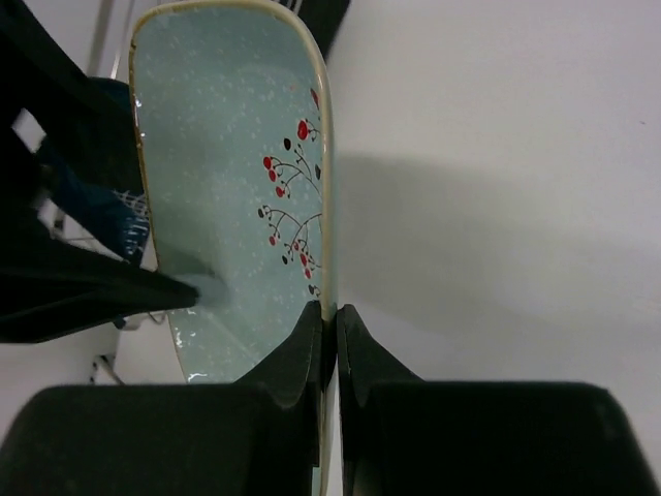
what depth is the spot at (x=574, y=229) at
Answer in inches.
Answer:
10.3 inches.
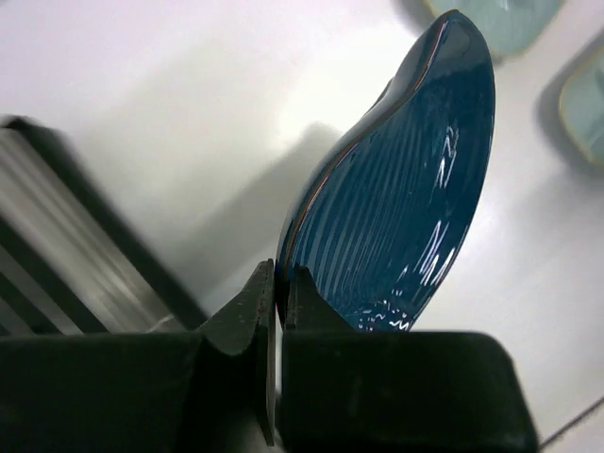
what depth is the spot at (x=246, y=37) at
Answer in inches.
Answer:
12.9 inches.
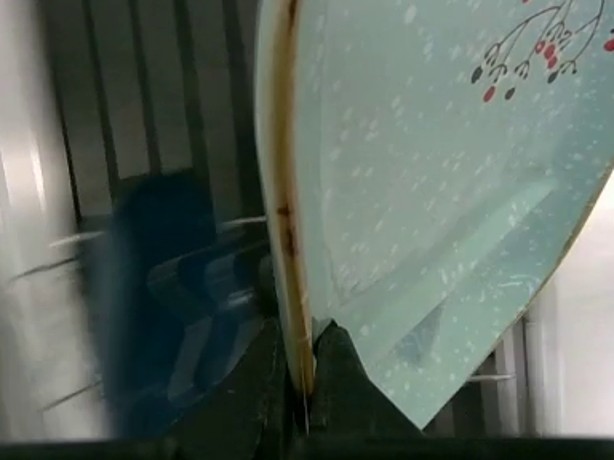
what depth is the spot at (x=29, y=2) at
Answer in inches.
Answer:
16.9 inches.
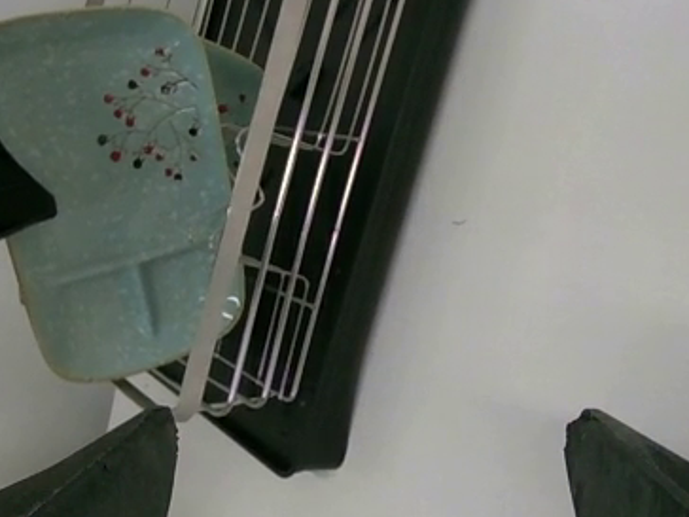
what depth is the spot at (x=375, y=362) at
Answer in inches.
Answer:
19.6 inches.
